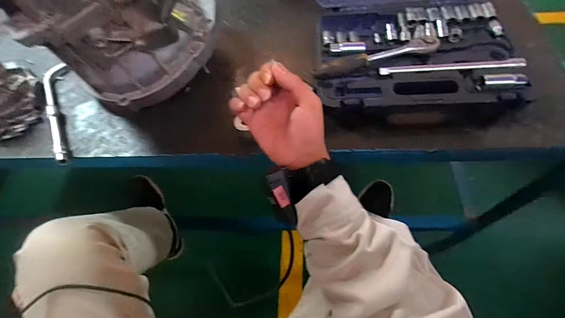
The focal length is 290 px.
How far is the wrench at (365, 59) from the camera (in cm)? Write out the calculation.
Edge pixels: (312, 74), (440, 41)
True size across the view ≈ 24.2 cm
Apparent size = √((440 − 312)² + (74 − 41)²) = 132 px
Distance from the camera = focal length × true size / apparent size = 290 × 24.2 / 132 = 53.2 cm
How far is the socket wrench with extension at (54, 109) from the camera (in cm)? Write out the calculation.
Edge pixels: (57, 64), (59, 163)
True size across the view ≈ 20.2 cm
Apparent size = √((59 − 57)² + (163 − 64)²) = 99 px
Distance from the camera = focal length × true size / apparent size = 290 × 20.2 / 99 = 59.2 cm
